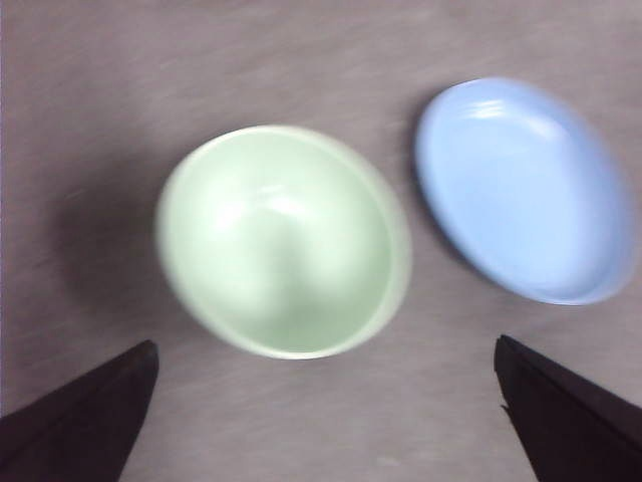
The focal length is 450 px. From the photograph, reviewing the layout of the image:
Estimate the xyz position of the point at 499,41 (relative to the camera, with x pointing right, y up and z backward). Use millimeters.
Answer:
(174, 205, -469)

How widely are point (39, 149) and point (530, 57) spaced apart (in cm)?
45.3

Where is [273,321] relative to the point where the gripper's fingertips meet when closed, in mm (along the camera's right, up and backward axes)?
(-34, -19, -151)

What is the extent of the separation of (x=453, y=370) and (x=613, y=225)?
0.205 metres

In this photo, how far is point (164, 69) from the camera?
328 millimetres

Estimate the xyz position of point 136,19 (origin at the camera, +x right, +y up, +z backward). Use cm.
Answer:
(-14.0, 16.3, -33.5)

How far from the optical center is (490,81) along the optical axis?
405 mm

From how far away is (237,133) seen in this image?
0.269m

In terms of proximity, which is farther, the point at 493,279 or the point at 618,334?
the point at 618,334

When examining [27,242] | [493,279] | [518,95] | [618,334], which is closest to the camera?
[27,242]

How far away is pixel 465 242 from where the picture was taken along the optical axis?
0.340 m

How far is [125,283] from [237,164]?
97mm

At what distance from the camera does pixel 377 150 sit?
366mm

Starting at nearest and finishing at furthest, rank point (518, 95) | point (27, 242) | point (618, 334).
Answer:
point (27, 242) < point (618, 334) < point (518, 95)

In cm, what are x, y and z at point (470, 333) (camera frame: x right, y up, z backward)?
(10.4, -6.8, -33.5)

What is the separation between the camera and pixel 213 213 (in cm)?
28.7

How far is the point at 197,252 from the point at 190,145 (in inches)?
3.44

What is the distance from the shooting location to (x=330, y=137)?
35.6 centimetres

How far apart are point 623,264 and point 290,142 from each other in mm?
293

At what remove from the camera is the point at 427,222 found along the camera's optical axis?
0.357m

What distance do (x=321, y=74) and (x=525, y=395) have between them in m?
0.324

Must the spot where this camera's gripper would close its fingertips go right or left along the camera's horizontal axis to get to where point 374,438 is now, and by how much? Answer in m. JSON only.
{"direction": "right", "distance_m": 0.028}

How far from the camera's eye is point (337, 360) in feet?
0.974

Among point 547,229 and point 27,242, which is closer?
point 27,242

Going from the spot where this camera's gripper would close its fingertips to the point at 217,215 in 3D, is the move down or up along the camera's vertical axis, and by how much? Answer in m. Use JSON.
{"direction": "up", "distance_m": 0.046}

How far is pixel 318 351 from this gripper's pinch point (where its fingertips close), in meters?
0.121
